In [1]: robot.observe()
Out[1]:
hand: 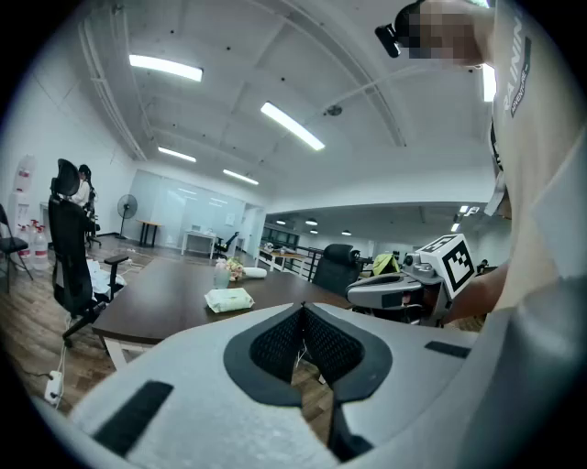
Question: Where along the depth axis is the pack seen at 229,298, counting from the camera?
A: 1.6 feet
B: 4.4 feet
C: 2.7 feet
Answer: A

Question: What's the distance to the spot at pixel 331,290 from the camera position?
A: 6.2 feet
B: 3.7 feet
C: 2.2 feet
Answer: B

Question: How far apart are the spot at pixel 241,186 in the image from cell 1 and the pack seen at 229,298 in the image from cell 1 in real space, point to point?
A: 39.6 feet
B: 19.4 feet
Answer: B

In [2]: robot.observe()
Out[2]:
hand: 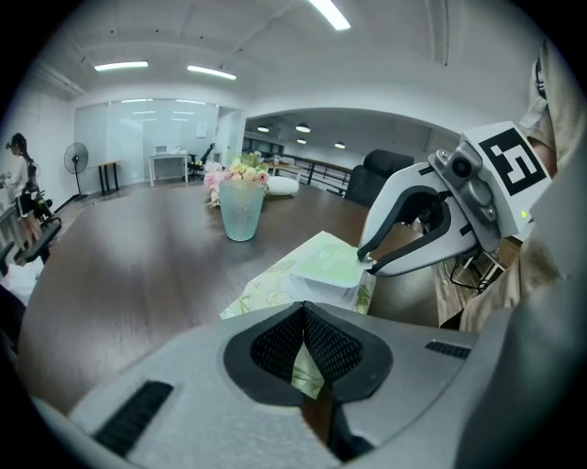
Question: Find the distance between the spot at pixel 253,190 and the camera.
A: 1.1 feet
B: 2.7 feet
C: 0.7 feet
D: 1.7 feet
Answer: C

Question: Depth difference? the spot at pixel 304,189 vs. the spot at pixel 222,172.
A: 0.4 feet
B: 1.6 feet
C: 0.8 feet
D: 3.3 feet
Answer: B

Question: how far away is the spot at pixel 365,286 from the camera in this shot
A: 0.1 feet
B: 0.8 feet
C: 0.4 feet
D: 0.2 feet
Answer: C

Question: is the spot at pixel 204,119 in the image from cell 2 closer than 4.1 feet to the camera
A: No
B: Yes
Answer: A

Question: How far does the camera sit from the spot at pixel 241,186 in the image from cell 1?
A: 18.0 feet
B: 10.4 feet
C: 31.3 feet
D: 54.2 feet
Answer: A

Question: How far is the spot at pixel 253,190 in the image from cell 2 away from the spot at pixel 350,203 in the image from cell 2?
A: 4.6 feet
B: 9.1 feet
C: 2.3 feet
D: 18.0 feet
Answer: C

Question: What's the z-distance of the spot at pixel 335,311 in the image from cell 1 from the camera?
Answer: 0.3 feet

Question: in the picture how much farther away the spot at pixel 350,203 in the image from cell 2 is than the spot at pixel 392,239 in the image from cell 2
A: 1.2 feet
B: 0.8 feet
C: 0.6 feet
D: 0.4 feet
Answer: A

